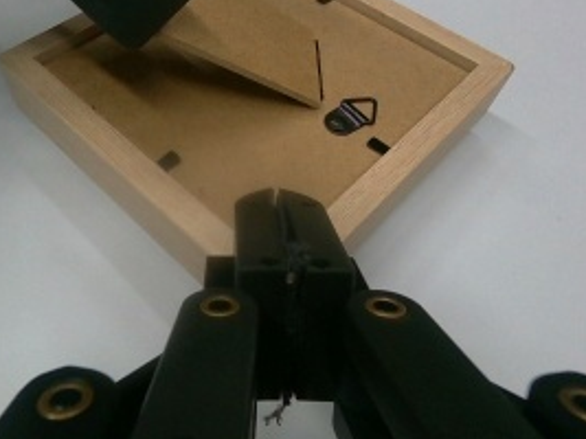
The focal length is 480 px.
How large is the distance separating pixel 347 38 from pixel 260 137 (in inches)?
2.26

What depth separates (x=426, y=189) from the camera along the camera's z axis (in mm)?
172

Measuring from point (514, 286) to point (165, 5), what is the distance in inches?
5.07

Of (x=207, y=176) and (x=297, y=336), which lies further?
(x=207, y=176)

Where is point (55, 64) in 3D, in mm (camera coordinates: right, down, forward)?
(-78, -51, 146)

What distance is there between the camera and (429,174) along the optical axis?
0.176 metres

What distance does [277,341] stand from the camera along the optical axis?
0.077 meters

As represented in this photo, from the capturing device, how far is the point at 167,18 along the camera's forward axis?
4.34 inches

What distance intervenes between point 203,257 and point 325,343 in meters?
0.051

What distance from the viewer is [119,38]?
0.107 metres

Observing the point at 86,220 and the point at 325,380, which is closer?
the point at 325,380

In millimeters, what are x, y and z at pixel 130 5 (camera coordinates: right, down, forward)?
(-37, -48, 102)

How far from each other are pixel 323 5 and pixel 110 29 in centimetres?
9.8

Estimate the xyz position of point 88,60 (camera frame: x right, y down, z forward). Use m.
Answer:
(-0.067, -0.053, 0.149)

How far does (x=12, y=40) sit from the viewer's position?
189 mm

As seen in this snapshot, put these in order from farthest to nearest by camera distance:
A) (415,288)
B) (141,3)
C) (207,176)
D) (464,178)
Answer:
1. (464,178)
2. (415,288)
3. (207,176)
4. (141,3)

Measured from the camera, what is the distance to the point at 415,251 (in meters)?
0.158

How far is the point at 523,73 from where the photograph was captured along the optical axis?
8.39 inches

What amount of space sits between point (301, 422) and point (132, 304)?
57mm

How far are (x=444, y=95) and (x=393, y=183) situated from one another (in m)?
0.045

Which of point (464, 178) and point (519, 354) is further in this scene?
point (464, 178)

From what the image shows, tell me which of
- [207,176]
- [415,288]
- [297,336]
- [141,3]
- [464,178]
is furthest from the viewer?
[464,178]

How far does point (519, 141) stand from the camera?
19.1 centimetres
